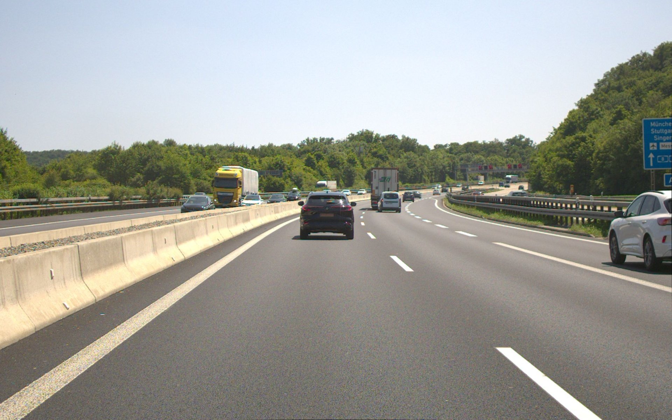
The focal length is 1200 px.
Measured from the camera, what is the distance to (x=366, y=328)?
544 inches

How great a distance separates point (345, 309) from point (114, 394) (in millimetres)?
6985

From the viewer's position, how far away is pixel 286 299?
17.4m

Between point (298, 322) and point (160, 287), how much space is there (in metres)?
5.76

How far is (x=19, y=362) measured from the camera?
35.7 feet

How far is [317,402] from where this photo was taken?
8.82 m

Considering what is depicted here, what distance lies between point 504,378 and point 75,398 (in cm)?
348

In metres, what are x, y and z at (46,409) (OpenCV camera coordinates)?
(-2.02, 1.43, 8.45)

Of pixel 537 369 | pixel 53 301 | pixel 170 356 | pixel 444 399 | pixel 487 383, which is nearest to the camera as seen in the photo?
pixel 444 399

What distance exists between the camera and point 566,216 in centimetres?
6109

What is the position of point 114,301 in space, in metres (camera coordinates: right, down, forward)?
(-3.06, 1.33, 16.75)

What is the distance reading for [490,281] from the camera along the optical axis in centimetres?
2110

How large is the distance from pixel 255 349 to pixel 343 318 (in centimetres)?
293

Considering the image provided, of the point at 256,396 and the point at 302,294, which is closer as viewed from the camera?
the point at 256,396

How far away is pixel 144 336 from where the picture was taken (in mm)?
12758

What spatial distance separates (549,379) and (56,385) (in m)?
4.02

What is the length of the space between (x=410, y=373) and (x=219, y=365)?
170 centimetres

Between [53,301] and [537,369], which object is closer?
[537,369]

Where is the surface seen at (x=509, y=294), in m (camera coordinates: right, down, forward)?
(2.71, 1.36, 18.47)

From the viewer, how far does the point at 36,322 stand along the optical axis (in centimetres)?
1272

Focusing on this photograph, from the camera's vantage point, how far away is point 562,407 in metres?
8.67

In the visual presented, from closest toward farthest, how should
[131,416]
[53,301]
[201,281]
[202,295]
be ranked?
[131,416] < [53,301] < [202,295] < [201,281]

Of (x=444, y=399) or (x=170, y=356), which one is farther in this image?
(x=170, y=356)
